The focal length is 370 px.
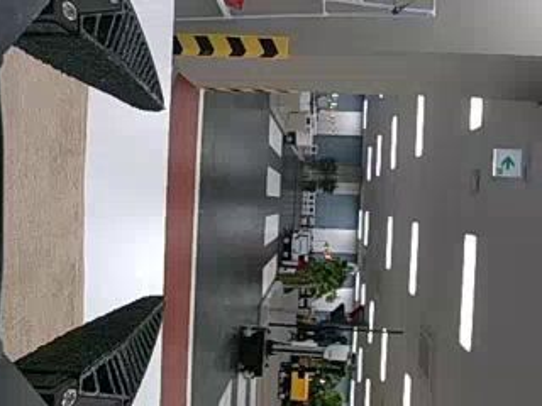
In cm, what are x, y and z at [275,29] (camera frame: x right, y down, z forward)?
(2.8, -99.3, 210.0)

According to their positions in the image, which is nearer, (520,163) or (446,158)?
(520,163)

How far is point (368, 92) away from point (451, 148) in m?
2.442

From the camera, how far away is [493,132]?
11.117ft

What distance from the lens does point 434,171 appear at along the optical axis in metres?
5.320

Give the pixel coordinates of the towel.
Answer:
[43, 203]

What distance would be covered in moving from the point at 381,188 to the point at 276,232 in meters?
3.219

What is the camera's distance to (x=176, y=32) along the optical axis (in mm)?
2202

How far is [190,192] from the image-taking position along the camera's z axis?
3062mm

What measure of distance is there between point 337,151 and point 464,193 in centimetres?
658.0

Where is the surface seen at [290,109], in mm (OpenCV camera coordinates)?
(387, -1800, 7035)

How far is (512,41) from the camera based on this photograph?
74.88 inches

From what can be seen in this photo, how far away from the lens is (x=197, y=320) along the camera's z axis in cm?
332.8

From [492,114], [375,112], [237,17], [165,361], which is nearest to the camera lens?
[237,17]

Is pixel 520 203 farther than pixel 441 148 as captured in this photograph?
No

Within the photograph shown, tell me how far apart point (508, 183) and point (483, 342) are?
1.597 m

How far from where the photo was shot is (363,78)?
244.6cm

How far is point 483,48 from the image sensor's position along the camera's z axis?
192.7cm
